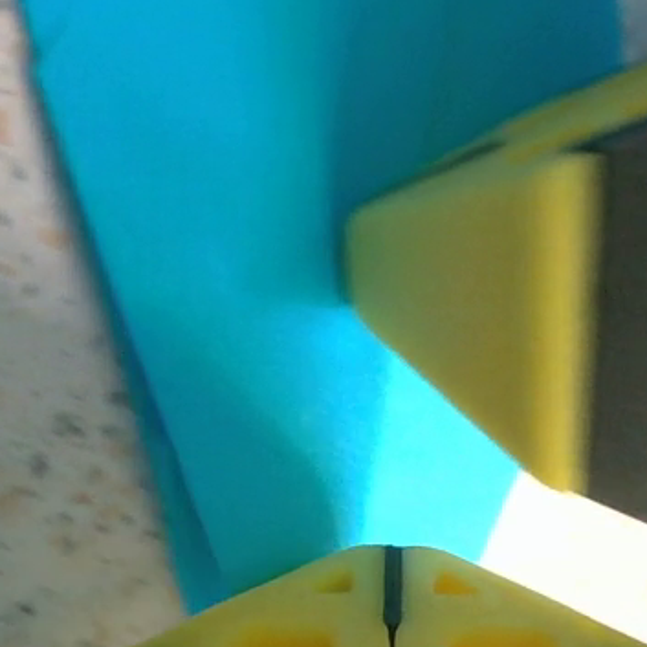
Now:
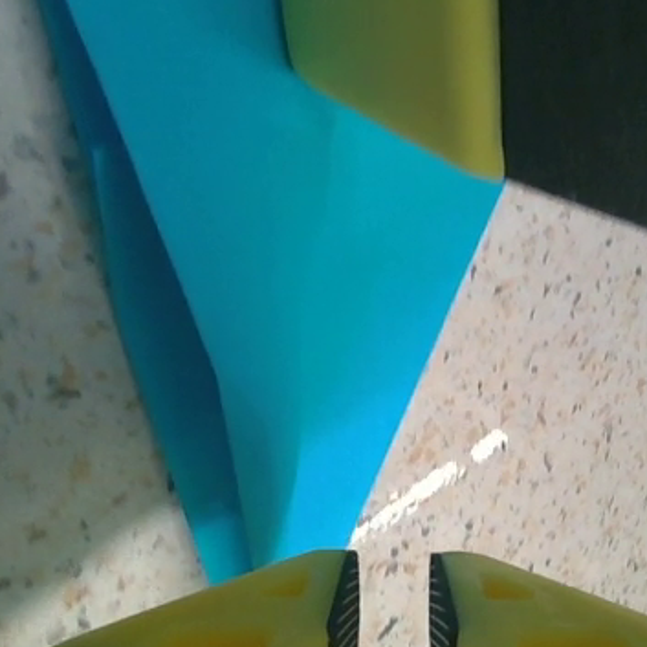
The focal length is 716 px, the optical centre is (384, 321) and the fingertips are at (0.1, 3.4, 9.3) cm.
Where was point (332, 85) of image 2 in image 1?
[383, 333]
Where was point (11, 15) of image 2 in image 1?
[57, 298]
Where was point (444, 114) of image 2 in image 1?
[517, 421]
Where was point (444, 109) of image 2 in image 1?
[518, 418]
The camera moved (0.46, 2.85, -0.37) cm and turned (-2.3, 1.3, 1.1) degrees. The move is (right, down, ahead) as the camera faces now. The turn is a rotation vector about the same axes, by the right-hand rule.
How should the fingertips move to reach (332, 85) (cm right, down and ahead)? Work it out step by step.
In image 1: (383, 333)
Lens distortion: small
Without the rotation = (383, 333) rotated by (2.3, -1.3, -1.1) degrees = (367, 304)
Parallax in y = 304 - 85 = 219 px
Pixels from centre = 304 - 321 = -17 px
Depth = (focal length × move down - pixels from centre × move ahead) / parallax = (716 × 2.85 - (-17) × (-0.37)) / 219 = (2040.6 - 6.29) / 219 = 2034.31 / 219 = 9.3 cm
Right of the camera = (x - centre x) × depth / focal length = (332 - 384) × 9.3 / 716 = -0.7 cm
Down from the camera = (y - centre y) × depth / focal length = (85 - 321) × 9.3 / 716 = -3.1 cm
From the fingertips = (right, down, depth) - fingertips = (-0.7, -3.1, 9.3) - (0.1, 3.4, 9.3) = (-0.8, -6.5, 0.0) cm
Between the fingers? no
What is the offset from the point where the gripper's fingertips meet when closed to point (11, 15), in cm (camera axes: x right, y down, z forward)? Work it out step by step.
In image 1: (57, 298)
Lens distortion: small
Without the rotation = (57, 298) rotated by (2.3, -1.3, -1.1) degrees = (36, 275)
Parallax in y = 275 - 15 = 260 px
Pixels from centre = 275 - 321 = -46 px
Depth = (focal length × move down - pixels from centre × move ahead) / parallax = (716 × 2.85 - (-46) × (-0.37)) / 260 = (2040.6 - 17.02) / 260 = 2023.58 / 260 = 7.8 cm
Right of the camera = (x - centre x) × depth / focal length = (11 - 384) × 7.8 / 716 = -4.1 cm
Down from the camera = (y - centre y) × depth / focal length = (15 - 321) × 7.8 / 716 = -3.3 cm
From the fingertips = (right, down, depth) - fingertips = (-4.1, -3.3, 7.8) - (0.1, 3.4, 9.3) = (-4.2, -6.7, -1.5) cm
Between the fingers? no
